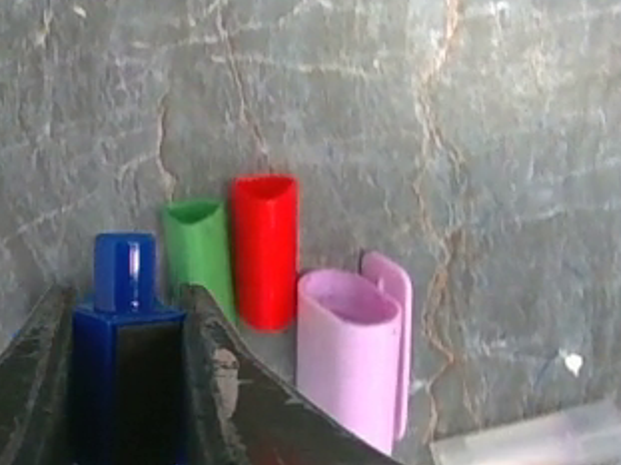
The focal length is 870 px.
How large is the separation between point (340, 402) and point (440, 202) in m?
0.044

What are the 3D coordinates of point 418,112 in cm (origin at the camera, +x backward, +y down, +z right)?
(-17.1, -2.3, 2.0)

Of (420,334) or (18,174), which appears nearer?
(18,174)

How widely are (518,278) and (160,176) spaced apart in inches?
3.00

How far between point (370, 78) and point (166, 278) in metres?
0.058

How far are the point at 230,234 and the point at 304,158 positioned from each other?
22 millimetres

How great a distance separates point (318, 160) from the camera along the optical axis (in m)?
0.173

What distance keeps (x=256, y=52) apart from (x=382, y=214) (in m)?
0.042

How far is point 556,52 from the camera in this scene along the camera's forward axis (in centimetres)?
16.8

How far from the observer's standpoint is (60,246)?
0.177 metres

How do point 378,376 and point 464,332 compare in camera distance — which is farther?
point 464,332

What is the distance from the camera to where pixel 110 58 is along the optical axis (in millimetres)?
160

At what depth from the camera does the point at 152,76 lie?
0.533 feet

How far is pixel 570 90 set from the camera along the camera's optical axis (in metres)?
0.171

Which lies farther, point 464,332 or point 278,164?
point 464,332

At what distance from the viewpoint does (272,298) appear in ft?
0.582

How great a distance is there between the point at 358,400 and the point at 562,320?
0.049 m

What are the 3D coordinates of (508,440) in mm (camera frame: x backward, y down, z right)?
(-202, 45, 42)

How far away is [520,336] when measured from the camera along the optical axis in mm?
195

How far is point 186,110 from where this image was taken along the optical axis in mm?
166

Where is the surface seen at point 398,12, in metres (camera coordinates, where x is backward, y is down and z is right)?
(-0.162, -0.040, 0.015)
